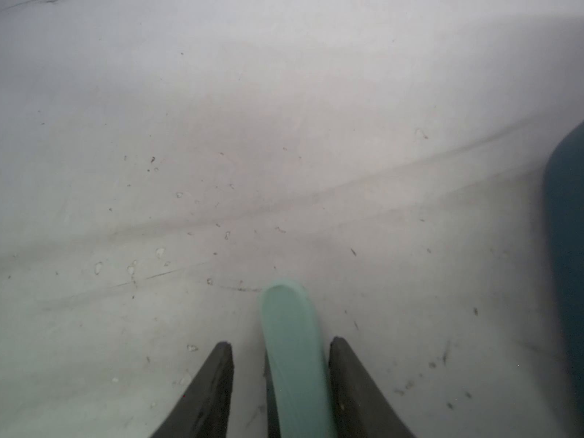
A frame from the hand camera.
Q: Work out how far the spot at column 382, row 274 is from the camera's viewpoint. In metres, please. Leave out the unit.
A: 0.108
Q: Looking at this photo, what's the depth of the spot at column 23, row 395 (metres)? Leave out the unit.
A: 0.102
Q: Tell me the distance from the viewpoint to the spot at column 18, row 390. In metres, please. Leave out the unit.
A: 0.103
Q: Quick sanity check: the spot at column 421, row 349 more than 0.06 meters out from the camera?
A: Yep.
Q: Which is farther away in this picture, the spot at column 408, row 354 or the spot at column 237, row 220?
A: spot at column 237, row 220
